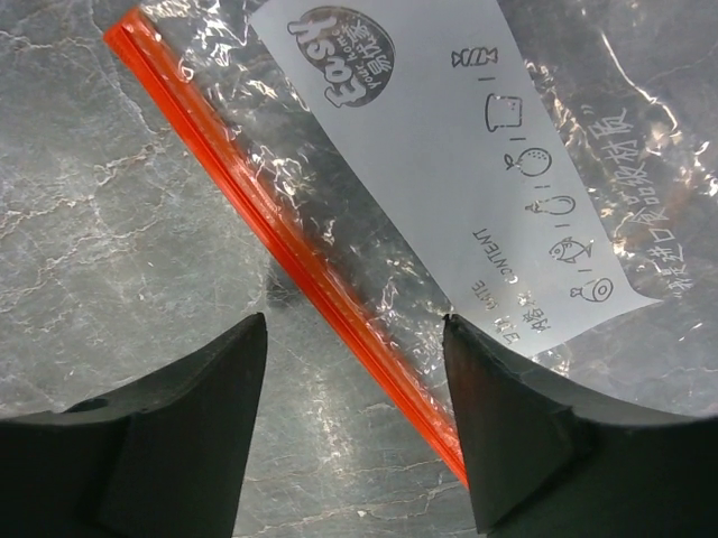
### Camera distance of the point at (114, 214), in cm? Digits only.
14.4

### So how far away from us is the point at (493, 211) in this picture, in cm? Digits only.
13.6

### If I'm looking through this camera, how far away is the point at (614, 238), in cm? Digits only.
13.8

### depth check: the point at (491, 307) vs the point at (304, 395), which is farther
point at (304, 395)

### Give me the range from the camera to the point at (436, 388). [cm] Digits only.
17.5

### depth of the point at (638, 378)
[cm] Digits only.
16.7

